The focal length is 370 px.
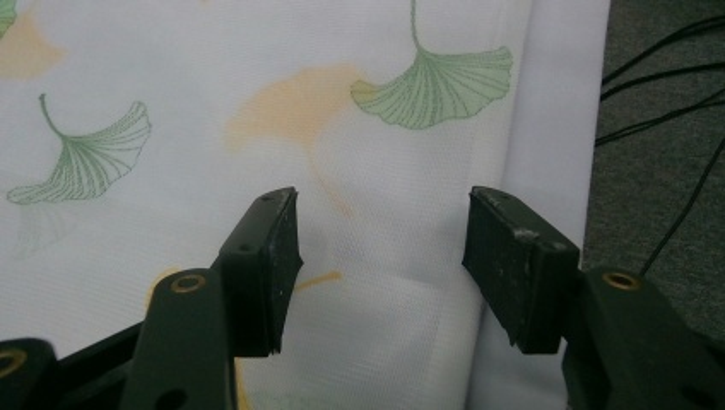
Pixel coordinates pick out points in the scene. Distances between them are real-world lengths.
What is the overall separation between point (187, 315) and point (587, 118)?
148mm

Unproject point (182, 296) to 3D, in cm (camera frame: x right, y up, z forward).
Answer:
(-3.1, -1.6, 6.4)

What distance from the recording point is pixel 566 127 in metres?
0.139

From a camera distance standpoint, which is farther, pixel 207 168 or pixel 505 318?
pixel 207 168

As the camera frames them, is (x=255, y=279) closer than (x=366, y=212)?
Yes

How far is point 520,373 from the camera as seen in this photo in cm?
11.1

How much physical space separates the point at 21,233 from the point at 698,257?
3.358 ft

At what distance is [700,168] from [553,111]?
3.129ft

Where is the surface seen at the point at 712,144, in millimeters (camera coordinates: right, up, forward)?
(785, 135, 828)

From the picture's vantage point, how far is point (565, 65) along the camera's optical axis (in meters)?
0.145

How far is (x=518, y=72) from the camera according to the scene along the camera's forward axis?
0.467 feet

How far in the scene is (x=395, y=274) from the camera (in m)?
0.117

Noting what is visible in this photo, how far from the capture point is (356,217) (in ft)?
0.405

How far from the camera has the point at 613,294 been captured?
0.064m

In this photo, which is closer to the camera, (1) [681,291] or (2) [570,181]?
(2) [570,181]

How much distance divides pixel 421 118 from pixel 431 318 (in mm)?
69

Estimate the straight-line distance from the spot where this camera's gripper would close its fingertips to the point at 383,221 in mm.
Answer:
11

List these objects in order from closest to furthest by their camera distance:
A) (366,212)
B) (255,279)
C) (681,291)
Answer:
(255,279) → (366,212) → (681,291)

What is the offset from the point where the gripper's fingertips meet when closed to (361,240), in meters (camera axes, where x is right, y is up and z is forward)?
(-0.009, -0.005, 0.008)

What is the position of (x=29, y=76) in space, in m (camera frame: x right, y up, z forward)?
(-0.147, 0.057, 0.164)

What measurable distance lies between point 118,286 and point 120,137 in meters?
0.060

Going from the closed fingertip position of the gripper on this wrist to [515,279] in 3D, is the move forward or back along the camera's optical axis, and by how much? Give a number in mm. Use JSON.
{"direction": "back", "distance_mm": 35}

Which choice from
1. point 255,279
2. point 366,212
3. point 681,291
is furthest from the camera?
point 681,291

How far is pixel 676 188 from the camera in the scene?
0.806 meters

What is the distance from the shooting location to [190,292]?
0.064 meters

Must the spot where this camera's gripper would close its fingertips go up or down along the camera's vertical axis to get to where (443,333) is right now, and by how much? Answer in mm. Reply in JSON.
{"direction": "down", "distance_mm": 32}
